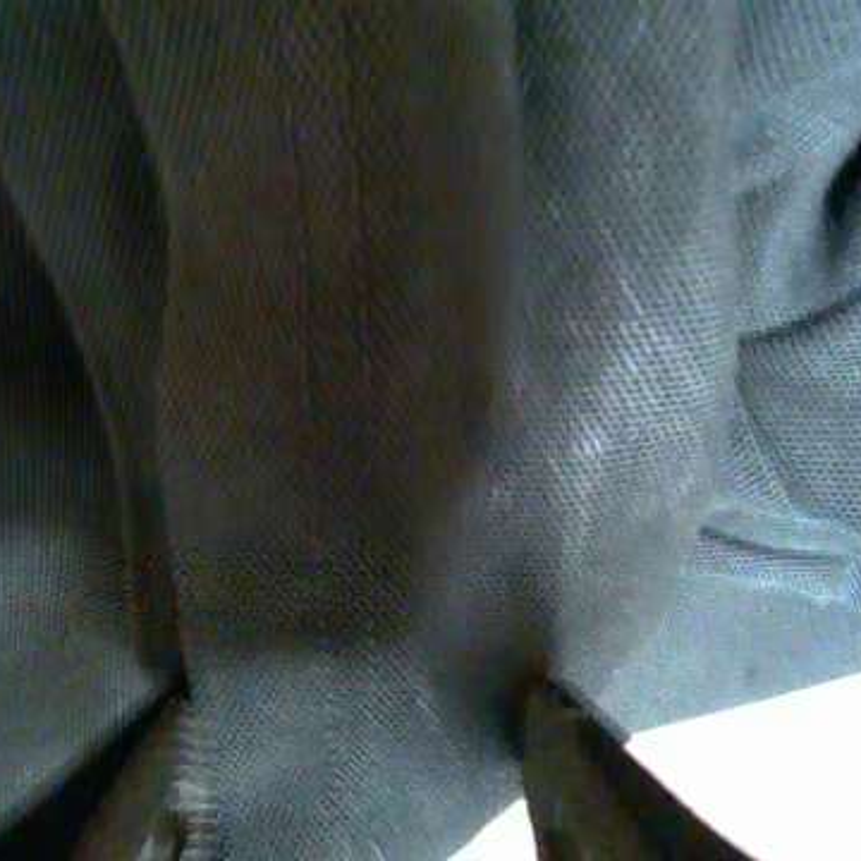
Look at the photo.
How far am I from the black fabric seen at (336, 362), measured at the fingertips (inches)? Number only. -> 1.8
